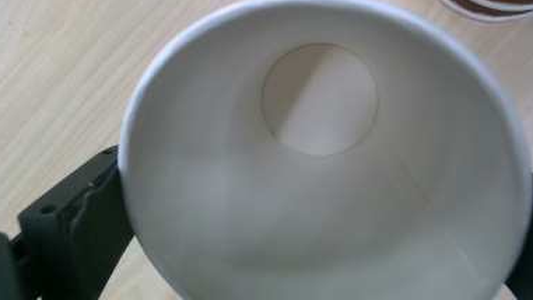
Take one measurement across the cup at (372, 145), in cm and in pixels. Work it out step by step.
Physical size ≈ 8.3 cm
Edges: (119, 145), (525, 145)
Apparent size = 525 - 119 = 406 px
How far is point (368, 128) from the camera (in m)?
0.14
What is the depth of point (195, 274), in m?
0.08
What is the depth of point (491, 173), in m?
0.06
